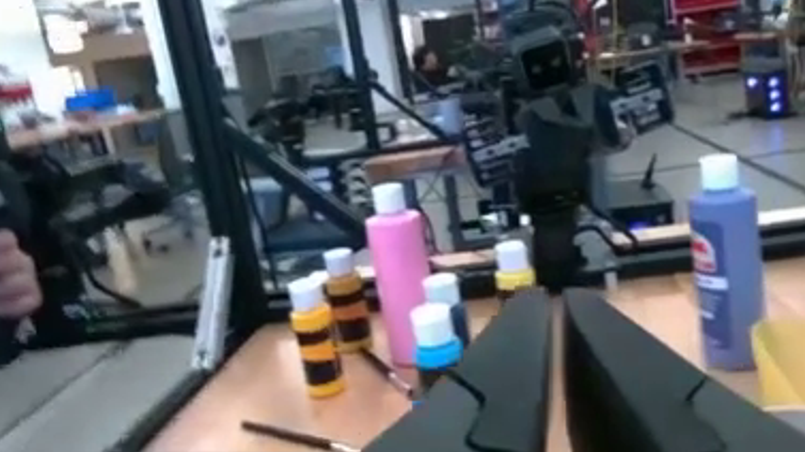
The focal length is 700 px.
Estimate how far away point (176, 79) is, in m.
0.752
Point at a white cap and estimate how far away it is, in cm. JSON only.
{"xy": [718, 163], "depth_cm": 51.8}
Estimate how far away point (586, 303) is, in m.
0.098
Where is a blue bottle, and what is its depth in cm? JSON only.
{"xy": [722, 207], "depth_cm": 50.6}
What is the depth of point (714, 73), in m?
5.367
